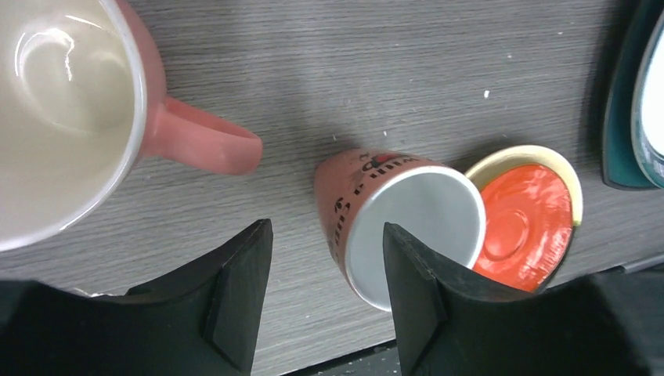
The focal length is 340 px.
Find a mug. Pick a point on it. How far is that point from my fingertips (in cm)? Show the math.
Where the fingertips would meet: pixel (324, 230), depth ≈ 14.9 cm
Mug: pixel (379, 186), depth ≈ 12.8 cm
Ahead = object depth - fingertip depth = 12.8 - 14.9 = -2.1 cm
Right of the fingertips ≈ 2.1 cm
Down from the fingertips ≈ -1.9 cm
Distance = sqrt(ahead^2 + right^2 + down^2) = sqrt((-2.1)^2 + 2.1^2 + (-1.9)^2) = 3.5 cm
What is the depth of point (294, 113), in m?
0.197
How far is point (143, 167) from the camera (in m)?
0.180
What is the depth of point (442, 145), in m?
0.236
